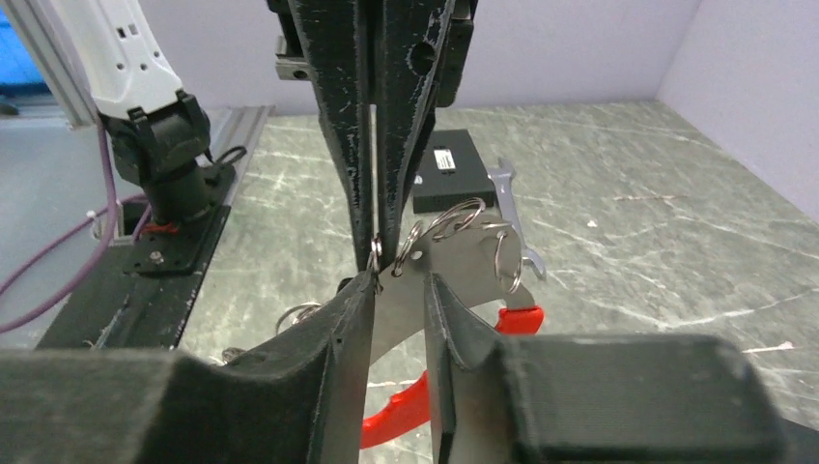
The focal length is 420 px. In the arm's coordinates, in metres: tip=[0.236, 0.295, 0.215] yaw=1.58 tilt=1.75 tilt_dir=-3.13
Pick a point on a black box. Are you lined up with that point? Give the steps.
Black box: pixel (453, 181)
Where the gripper would land if lowered vertically: (401, 311)
Offset right in the picture ≈ 0.052 m
Offset up in the picture ≈ 0.335 m
Picture right, in the arm's axes = (cos(yaw), sin(yaw)) = (cos(1.58), sin(1.58)) = (-0.009, 1.000)
Picture up, in the arm's axes = (-sin(yaw), cos(yaw)) = (-1.000, -0.009)
Move = offset right · picture right + offset up · picture up = 0.052 · (-0.009, 1.000) + 0.335 · (-1.000, -0.009) = (-0.335, 0.049) m
Target = tip + move = (0.236, 0.295) + (-0.335, 0.049) = (-0.099, 0.344) m
Distance to move = √((-0.335)² + 0.049²) = 0.339 m
Lined up (within 0.02 m)? 0.339 ≥ 0.02, so no
